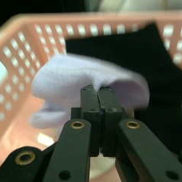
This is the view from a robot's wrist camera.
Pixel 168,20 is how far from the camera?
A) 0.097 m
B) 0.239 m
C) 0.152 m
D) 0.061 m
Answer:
C) 0.152 m
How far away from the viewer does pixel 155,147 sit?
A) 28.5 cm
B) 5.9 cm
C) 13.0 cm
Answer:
B) 5.9 cm
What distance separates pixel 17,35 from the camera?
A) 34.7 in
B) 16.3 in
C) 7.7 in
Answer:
C) 7.7 in
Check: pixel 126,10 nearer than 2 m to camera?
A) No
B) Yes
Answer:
B) Yes
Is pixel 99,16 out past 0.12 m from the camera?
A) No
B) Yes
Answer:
B) Yes
